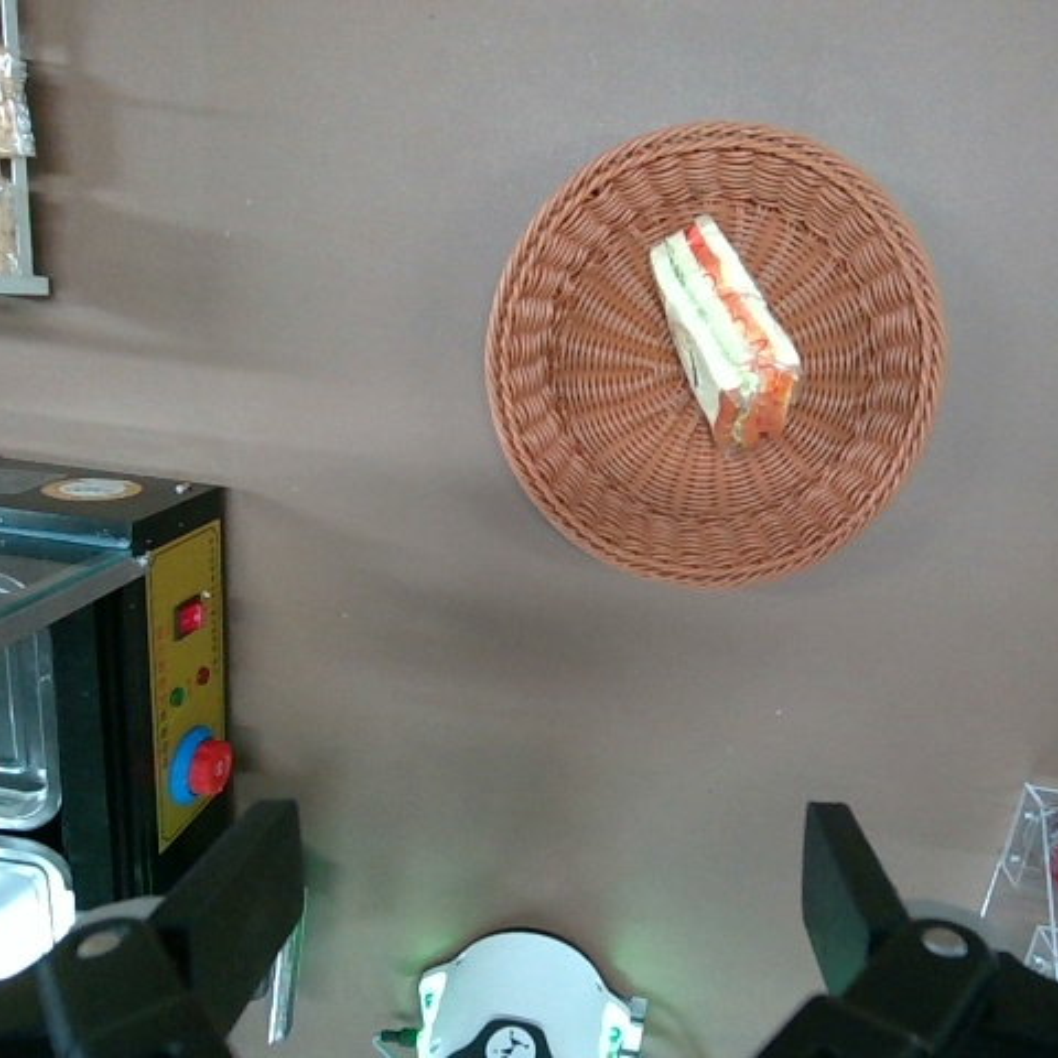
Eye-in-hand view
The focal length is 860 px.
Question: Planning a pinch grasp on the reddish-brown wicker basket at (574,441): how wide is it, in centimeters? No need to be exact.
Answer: 29 centimeters

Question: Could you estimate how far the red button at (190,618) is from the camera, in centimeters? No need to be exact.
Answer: 62 centimeters

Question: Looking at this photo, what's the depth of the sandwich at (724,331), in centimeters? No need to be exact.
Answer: 49 centimeters

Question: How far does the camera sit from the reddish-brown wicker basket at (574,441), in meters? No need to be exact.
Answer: 0.60 meters

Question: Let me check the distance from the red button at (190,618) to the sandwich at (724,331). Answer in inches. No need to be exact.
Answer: 17 inches

